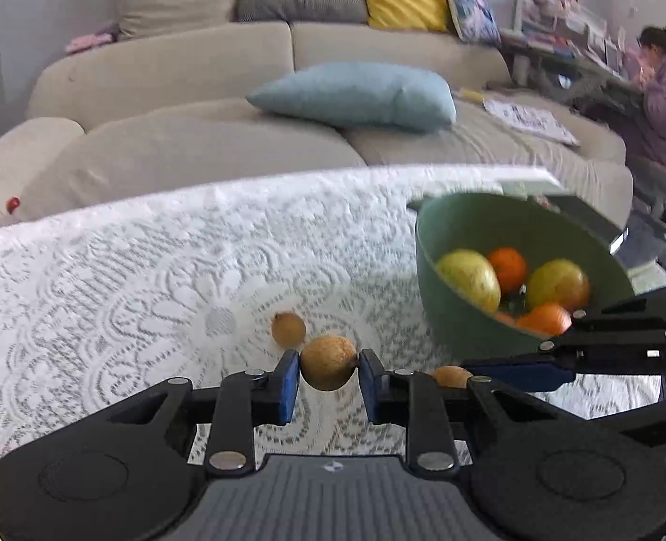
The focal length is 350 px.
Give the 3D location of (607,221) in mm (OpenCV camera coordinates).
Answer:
(453, -82, 451)

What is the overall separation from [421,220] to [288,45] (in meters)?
1.087

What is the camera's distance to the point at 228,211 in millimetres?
429

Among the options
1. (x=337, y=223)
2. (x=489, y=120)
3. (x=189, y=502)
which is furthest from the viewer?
(x=489, y=120)

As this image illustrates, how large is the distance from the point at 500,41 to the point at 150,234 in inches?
64.37

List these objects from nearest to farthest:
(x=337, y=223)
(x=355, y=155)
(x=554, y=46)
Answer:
(x=337, y=223), (x=355, y=155), (x=554, y=46)

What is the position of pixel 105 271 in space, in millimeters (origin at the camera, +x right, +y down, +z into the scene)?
(-247, 0, 327)

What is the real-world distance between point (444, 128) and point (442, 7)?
87.8 cm

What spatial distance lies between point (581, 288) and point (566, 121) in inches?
42.30

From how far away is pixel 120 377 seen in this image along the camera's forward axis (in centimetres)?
23.0

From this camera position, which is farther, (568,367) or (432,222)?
(432,222)

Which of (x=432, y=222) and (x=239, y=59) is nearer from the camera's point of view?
(x=432, y=222)

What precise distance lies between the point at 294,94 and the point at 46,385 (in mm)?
691

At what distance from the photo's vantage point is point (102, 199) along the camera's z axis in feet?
1.569

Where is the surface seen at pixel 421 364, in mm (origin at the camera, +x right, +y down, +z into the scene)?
(68, 72, 257)

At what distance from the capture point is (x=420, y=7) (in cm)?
108.7

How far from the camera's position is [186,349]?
258mm

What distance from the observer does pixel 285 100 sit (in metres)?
0.697

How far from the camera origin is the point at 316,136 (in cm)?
67.3

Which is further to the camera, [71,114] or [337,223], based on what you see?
[71,114]

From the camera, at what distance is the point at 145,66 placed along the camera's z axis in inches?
35.77

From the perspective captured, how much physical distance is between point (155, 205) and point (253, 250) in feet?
0.633

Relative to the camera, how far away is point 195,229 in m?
0.395
